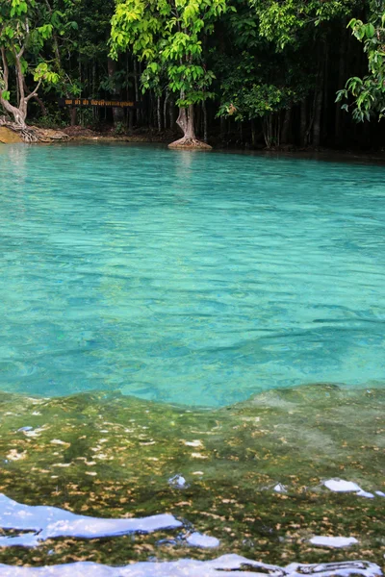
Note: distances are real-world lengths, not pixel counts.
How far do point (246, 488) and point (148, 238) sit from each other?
513cm

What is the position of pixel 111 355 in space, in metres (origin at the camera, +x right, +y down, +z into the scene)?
(-0.46, 0.38, 3.78)

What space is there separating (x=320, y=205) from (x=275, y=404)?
7108 mm

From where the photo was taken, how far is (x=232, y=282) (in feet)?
17.7

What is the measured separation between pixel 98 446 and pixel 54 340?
5.35 ft

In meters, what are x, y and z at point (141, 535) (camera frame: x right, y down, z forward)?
(-0.14, 0.67, 1.83)

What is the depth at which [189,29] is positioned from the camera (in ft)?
65.9

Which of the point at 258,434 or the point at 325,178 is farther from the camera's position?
the point at 325,178

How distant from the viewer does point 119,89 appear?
27359mm

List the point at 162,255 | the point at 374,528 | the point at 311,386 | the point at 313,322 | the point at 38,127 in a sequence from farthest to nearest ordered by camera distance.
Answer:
the point at 38,127 → the point at 162,255 → the point at 313,322 → the point at 311,386 → the point at 374,528

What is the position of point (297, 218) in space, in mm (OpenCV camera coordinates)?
(1338, -886, 8516)

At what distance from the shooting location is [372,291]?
16.9 ft

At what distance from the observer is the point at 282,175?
45.2ft

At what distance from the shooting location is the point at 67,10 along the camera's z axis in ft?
80.8

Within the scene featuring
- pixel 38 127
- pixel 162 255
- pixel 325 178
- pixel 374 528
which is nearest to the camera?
pixel 374 528

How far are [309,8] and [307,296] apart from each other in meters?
13.0

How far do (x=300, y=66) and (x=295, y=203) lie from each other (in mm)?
12366

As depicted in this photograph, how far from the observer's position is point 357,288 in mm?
5230

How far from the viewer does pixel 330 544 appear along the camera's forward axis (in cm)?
178

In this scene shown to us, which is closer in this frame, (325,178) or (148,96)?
(325,178)

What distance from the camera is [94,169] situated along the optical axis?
1414 cm

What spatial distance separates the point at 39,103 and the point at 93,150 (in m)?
8.29
